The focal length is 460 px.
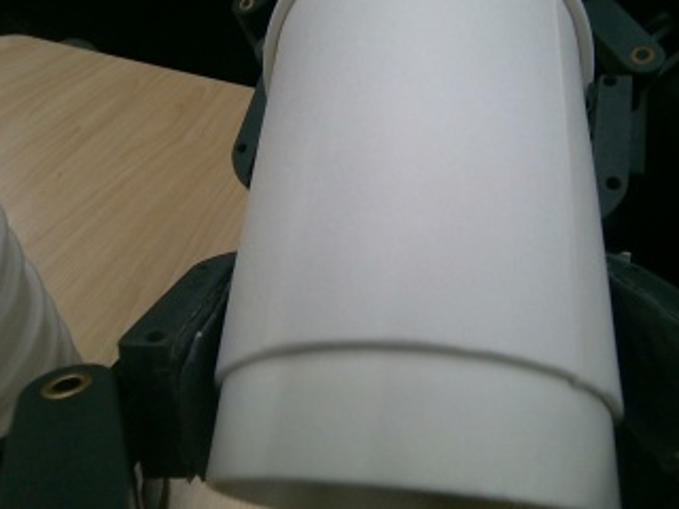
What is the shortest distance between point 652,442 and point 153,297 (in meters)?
0.291

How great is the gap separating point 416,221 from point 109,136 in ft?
1.414

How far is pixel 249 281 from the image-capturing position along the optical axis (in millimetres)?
71

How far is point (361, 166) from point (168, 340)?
3.8 centimetres

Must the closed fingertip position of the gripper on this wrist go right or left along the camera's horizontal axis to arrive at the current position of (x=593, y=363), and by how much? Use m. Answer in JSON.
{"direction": "right", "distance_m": 0.018}

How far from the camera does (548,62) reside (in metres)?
0.077

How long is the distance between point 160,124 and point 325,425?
444mm

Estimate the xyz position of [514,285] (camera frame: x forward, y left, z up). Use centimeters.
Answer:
(5.9, -2.3, -0.4)

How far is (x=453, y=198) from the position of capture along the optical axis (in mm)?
62

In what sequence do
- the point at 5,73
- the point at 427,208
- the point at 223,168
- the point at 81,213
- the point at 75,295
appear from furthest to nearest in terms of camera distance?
1. the point at 5,73
2. the point at 223,168
3. the point at 81,213
4. the point at 75,295
5. the point at 427,208

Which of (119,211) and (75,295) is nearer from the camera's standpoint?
(75,295)

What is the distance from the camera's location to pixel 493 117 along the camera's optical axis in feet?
0.220

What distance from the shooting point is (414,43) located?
72 mm

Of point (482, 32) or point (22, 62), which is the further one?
point (22, 62)

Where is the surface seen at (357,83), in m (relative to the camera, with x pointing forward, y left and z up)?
(0.071, -0.003, 0.026)

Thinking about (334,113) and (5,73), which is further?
(5,73)

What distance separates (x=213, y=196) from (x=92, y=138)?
0.133m

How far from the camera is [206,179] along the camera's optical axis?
39.4 cm

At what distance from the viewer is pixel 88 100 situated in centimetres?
45.8

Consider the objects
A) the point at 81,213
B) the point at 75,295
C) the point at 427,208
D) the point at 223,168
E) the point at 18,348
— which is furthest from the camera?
the point at 223,168

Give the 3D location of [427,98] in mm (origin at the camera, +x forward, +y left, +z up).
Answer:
(67, -13, 23)

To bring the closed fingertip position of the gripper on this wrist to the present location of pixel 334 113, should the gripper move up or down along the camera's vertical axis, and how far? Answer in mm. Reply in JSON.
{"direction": "up", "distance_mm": 29}

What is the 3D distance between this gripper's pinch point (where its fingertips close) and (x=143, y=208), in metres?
0.303

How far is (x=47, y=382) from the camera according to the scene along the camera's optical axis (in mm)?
67

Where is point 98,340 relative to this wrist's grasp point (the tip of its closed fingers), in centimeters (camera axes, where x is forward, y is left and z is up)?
(16.9, 15.9, -4.4)

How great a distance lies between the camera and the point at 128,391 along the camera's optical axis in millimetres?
70

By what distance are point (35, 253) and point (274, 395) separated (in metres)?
0.328
